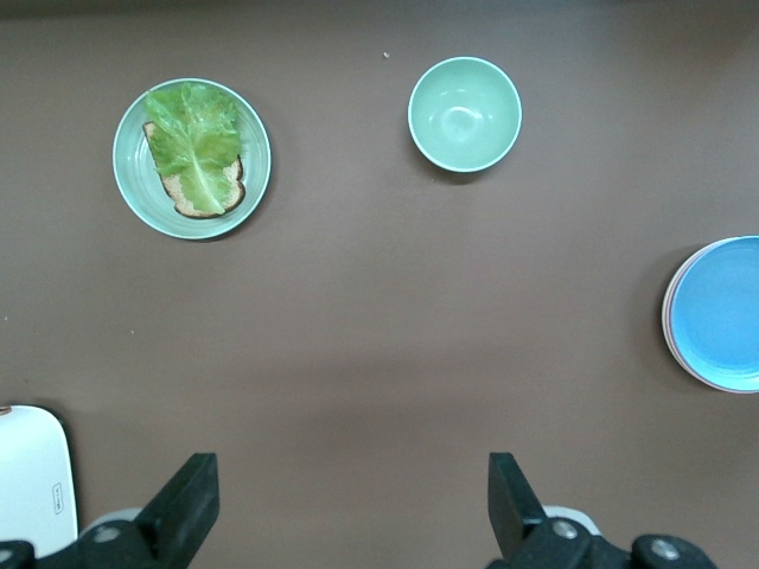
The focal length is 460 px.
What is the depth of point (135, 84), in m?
0.594
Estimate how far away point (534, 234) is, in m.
0.603
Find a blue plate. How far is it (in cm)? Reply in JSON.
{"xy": [715, 296], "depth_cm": 58.7}
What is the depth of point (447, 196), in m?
0.601
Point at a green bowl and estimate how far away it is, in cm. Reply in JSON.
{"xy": [465, 107], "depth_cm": 58.1}
